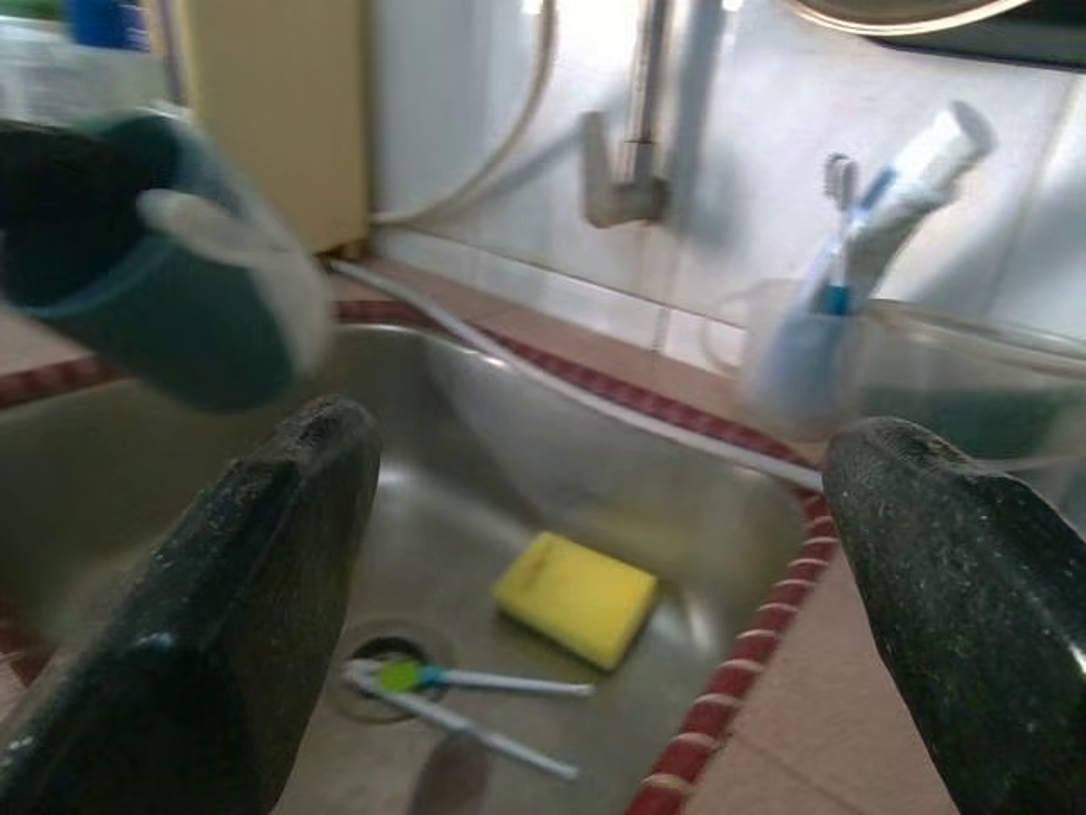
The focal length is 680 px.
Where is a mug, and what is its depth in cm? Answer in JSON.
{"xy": [221, 330], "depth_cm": 24.2}
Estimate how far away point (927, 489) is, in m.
0.075
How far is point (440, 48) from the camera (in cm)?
55.4
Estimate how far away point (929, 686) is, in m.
0.074
